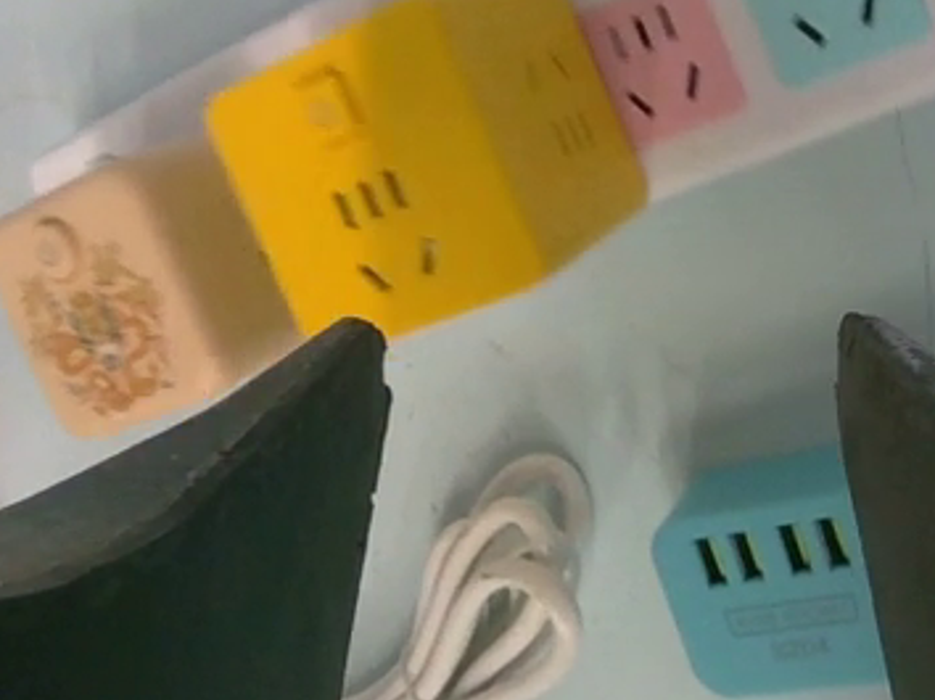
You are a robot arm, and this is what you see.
Question: For the beige cube adapter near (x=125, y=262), the stationary target, which direction must the yellow plug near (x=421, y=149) be moved horizontally in the image?
Answer: left

Question: Is the yellow plug too wide for fingers limited to a 190 mm opening?
Answer: No

Question: Say whether the beige cube adapter appears up or down from the yellow plug in the image.
Answer: down

